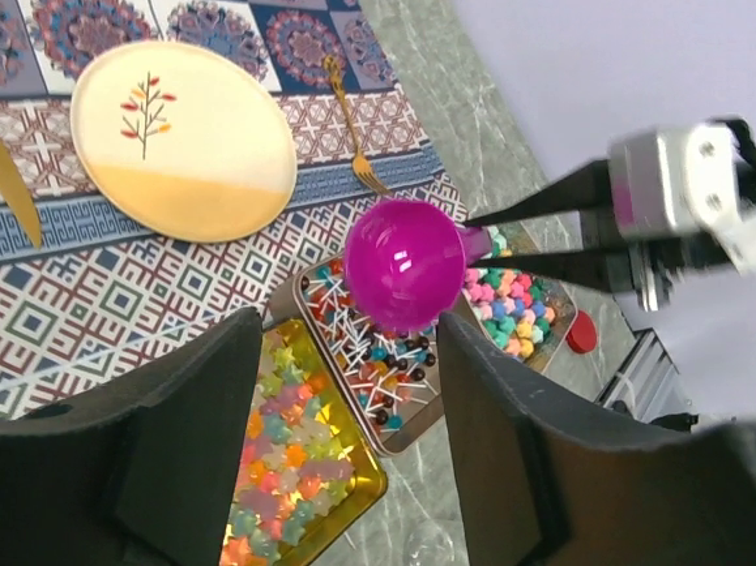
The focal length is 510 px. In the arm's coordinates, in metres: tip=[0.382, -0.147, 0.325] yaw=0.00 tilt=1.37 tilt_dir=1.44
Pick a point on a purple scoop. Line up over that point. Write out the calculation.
Purple scoop: at (406, 252)
Spot straight below the gripper: (138, 429)
Error right in the picture ≈ 0.078 m
Error up in the picture ≈ 0.075 m
Picture right, in the arm's axes = (cos(yaw), sin(yaw)) = (cos(0.00), sin(0.00)) = (1.000, 0.000)
Picture up, in the arm's axes = (-sin(yaw), cos(yaw)) = (0.000, 1.000)
Move = error right * picture right + error up * picture up = 0.078 * (1.000, 0.000) + 0.075 * (0.000, 1.000) = (0.078, 0.075) m
Target = tip + move = (0.382, -0.147) + (0.078, 0.075) = (0.460, -0.072) m
Length of the move = sqrt(0.078^2 + 0.075^2) = 0.108 m
Already lined up (within 0.02 m)? 0.108 >= 0.02, so no
